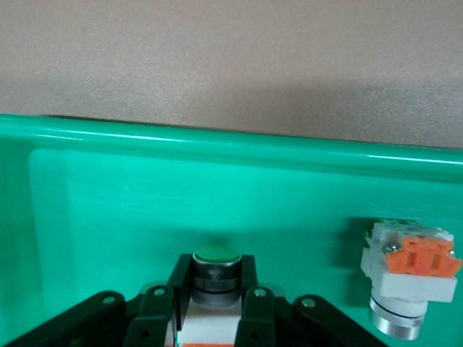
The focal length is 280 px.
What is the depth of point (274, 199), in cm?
17.2
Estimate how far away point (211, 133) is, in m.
0.145
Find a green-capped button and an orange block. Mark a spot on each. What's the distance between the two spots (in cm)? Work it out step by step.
Green-capped button: at (218, 254), depth ≈ 15.4 cm
Orange block: at (423, 256), depth ≈ 14.3 cm
Gap in the image plane ≈ 10.6 cm
Depth gap = 15.4 - 14.3 = 1.1 cm
Distance = sqrt(gap in the image plane^2 + depth gap^2) = sqrt(10.6^2 + 1.1^2) = 10.7 cm
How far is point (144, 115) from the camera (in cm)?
16.5
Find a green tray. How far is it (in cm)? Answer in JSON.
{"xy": [105, 202], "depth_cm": 17.9}
